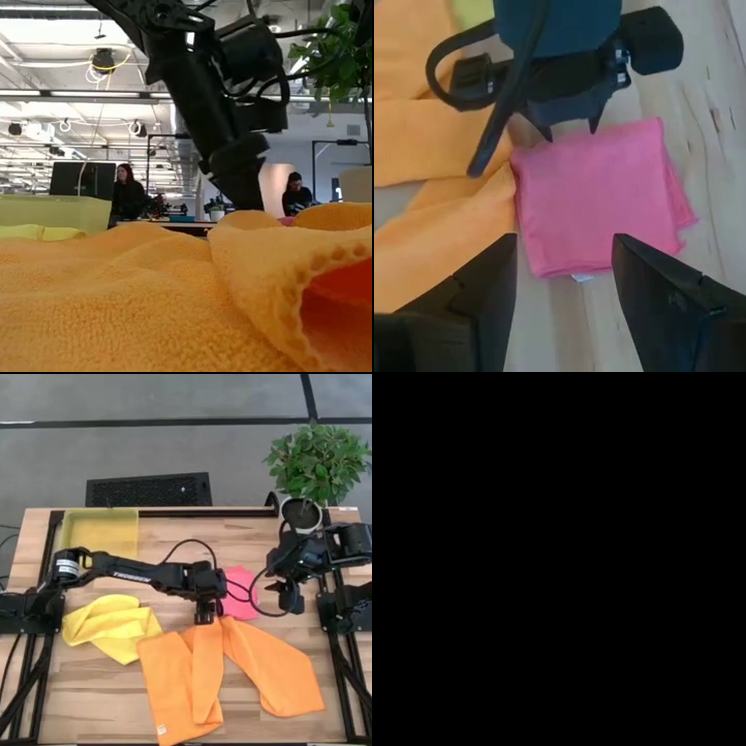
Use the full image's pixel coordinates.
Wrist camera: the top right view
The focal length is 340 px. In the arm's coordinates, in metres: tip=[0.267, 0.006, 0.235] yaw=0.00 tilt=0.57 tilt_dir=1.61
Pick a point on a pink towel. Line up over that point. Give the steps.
Pink towel: pixel (594, 196)
Spot straight below the gripper: (549, 254)
Error right in the picture ≈ 0.049 m
Error up in the picture ≈ 0.061 m
Picture right, in the arm's axes = (cos(yaw), sin(yaw)) = (cos(0.00), sin(0.00)) = (1.000, 0.000)
Picture up, in the arm's axes = (-sin(yaw), cos(yaw)) = (0.000, 1.000)
Move = error right × picture right + error up × picture up = 0.049 × (1.000, 0.000) + 0.061 × (0.000, 1.000) = (0.049, 0.061) m
Goal = tip + move = (0.267, 0.006) + (0.049, 0.061) = (0.316, 0.067) m
Length of the move = √(0.049² + 0.061²) = 0.078 m
Lined up already (within 0.02 m)? 0.078 ≥ 0.02, so no
